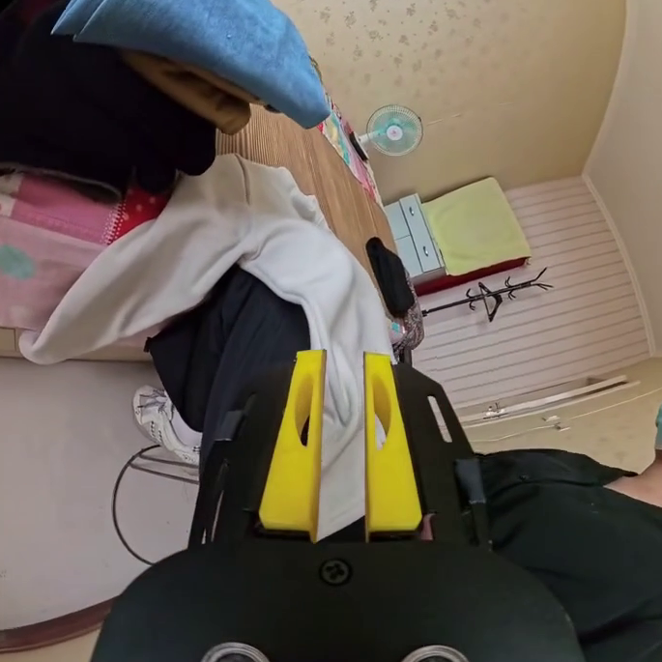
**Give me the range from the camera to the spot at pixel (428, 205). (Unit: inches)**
approx. 164.3 inches

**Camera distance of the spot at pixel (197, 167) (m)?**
approx. 0.393 meters

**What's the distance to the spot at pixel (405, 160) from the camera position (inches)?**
approx. 135.2 inches

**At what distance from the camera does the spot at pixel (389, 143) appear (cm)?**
approx. 257.4 centimeters

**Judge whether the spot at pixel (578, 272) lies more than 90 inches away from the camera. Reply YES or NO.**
YES

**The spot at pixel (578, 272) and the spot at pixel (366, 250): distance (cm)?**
approx. 433.3 centimeters

